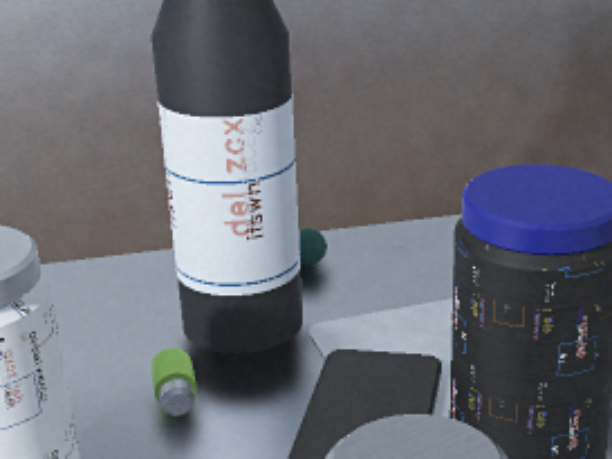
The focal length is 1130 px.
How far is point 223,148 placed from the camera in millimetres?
639

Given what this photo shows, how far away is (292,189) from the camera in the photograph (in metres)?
0.676

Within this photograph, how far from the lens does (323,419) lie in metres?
0.605

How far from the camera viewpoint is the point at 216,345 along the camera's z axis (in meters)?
0.695

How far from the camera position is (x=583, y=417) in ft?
1.697
